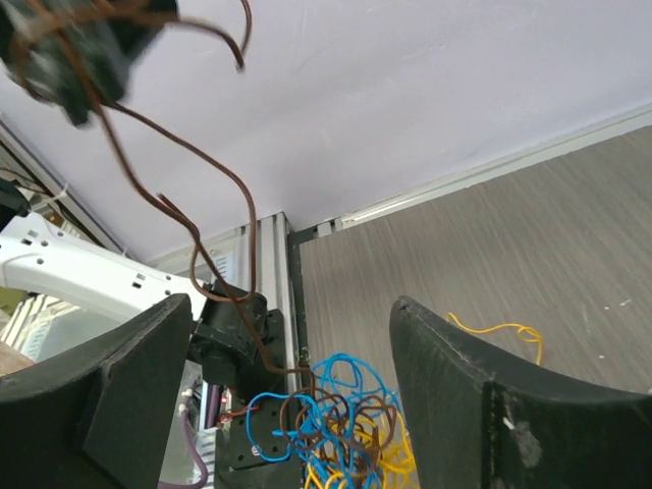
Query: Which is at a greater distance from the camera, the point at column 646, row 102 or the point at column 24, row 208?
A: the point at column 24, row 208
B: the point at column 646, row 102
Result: B
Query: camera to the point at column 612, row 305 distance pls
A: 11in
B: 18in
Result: B
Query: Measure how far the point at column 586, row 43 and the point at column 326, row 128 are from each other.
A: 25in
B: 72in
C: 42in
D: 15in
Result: D
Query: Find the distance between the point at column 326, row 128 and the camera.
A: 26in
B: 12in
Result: A
